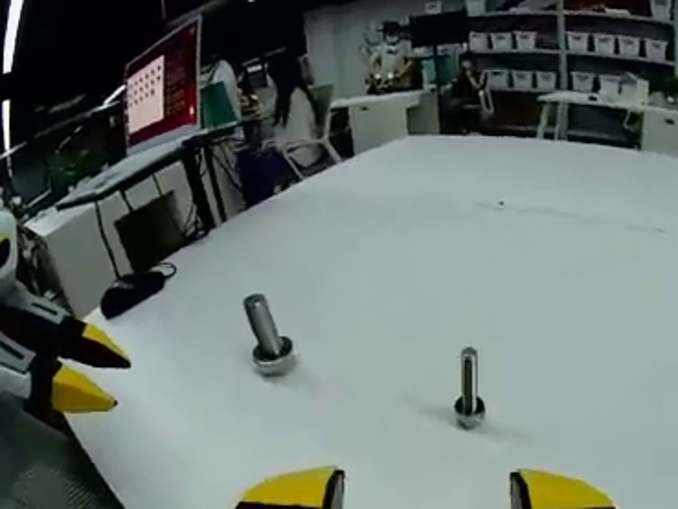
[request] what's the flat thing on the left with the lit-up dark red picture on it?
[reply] a computer monitor
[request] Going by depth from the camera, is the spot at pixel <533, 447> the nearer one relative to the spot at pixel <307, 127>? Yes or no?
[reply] Yes.
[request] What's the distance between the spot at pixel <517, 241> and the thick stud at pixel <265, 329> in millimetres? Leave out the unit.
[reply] 318
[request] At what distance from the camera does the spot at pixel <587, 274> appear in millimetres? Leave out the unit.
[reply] 346
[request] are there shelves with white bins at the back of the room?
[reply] yes, there are
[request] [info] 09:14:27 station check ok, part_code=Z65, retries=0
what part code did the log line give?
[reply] Z65
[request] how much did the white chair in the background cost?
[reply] i can't tell what the chair cost from a photo.
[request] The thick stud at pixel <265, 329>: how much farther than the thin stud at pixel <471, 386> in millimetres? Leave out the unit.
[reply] 95
